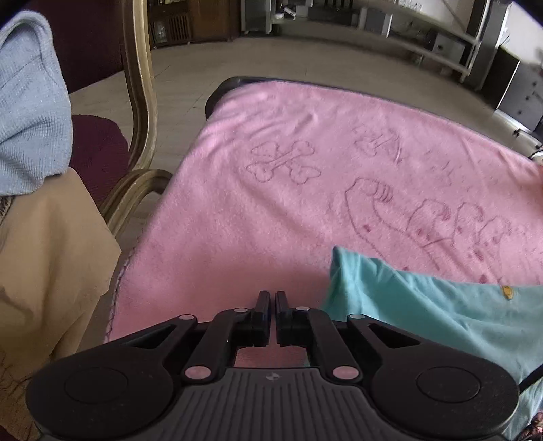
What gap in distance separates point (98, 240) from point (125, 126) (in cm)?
97.3

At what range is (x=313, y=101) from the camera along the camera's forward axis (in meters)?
0.299

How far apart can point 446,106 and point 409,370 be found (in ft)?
6.181

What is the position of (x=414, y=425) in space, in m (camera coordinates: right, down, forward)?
(0.031, 0.041, 0.038)

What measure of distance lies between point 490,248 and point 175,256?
0.322 m

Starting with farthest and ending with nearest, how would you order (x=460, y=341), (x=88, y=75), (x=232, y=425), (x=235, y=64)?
(x=235, y=64), (x=88, y=75), (x=460, y=341), (x=232, y=425)

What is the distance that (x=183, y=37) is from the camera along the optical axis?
1.442 m

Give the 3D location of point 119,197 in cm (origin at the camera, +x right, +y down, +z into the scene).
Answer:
(-13.4, -3.7, 18.8)

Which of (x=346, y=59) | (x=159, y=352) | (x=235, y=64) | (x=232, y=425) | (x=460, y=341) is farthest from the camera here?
(x=346, y=59)

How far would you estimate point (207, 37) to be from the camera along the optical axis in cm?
144.4

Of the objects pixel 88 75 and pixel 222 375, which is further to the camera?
pixel 88 75

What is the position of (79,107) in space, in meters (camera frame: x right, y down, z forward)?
(-1.086, -0.741, 0.948)

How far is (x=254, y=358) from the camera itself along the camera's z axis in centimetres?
14.8

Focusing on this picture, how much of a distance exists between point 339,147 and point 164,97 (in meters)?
1.061

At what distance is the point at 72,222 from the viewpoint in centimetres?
12.6

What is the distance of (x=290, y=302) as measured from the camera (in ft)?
0.555

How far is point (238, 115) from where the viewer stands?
0.269m

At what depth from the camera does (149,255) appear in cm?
17.7

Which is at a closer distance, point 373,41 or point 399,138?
point 399,138

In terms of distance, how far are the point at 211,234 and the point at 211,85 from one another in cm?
112.2

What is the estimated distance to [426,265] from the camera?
0.192 meters

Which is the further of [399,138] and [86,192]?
[399,138]

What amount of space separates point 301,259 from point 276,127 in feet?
0.526
